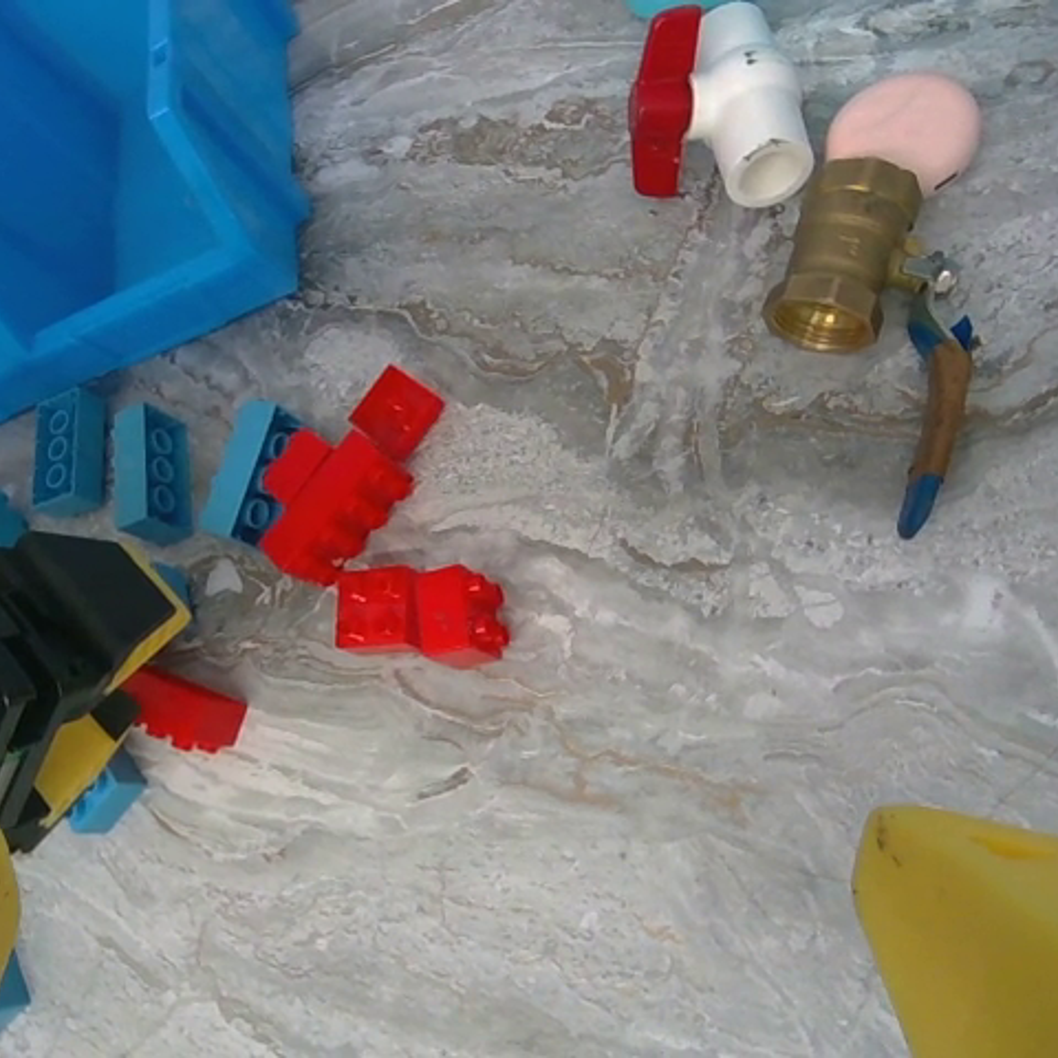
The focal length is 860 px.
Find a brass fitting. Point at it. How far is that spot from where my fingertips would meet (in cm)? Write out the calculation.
Where the fingertips would meet: at (436, 855), depth ≈ 9.3 cm
Brass fitting: at (860, 203), depth ≈ 28.4 cm
Forward = object depth - fingertip depth = 28.4 - 9.3 = 19.1 cm
Right of the fingertips ≈ 14.3 cm
Down from the fingertips ≈ -14.4 cm
Total distance = √(forward² + right² + down²) = √(19.1² + 14.3² + (-14.4)²) = 27.9 cm
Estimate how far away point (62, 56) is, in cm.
51.3
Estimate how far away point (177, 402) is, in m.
0.455
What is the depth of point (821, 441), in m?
0.301
